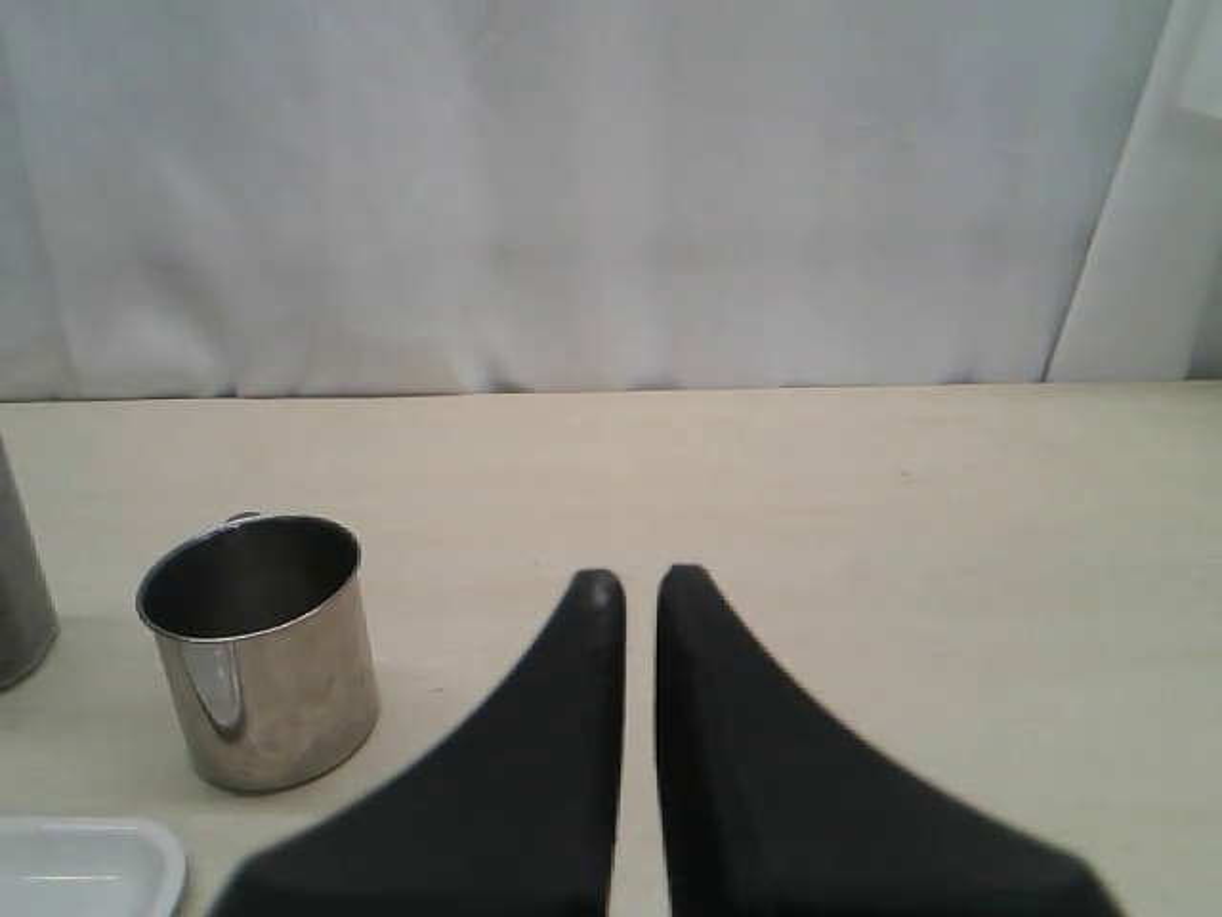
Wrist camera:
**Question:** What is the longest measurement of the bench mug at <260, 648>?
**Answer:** I'd say 11.4 cm.

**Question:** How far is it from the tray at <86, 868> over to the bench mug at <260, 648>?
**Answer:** That's roughly 10.1 cm.

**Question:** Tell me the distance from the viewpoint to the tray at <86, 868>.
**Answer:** Around 34.4 cm.

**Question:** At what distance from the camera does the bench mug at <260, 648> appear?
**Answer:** Looks like 34.3 cm.

